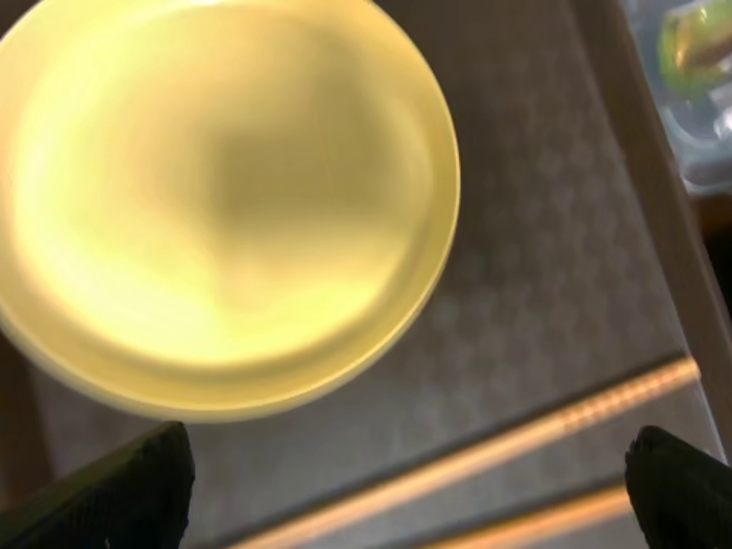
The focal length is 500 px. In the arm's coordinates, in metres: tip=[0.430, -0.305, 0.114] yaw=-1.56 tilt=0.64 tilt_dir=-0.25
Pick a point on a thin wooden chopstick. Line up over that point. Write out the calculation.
Thin wooden chopstick: pixel (671, 375)
Where the gripper would land: (358, 398)
Error right in the picture ≈ 0.145 m
Error up in the picture ≈ 0.009 m
Picture right, in the arm's axes = (cos(yaw), sin(yaw)) = (cos(-1.56), sin(-1.56)) = (0.011, -1.000)
Picture up, in the arm's axes = (-sin(yaw), cos(yaw)) = (1.000, 0.011)
Move = error right × picture right + error up × picture up = 0.145 × (0.011, -1.000) + 0.009 × (1.000, 0.011) = (0.011, -0.145) m
New position = tip + move = (0.430, -0.305) + (0.011, -0.145) = (0.441, -0.450) m
Distance to move = √(0.011² + (-0.145)²) = 0.145 m
Lined up to begin with (within 0.02 m)? 0.145 ≥ 0.02, so no
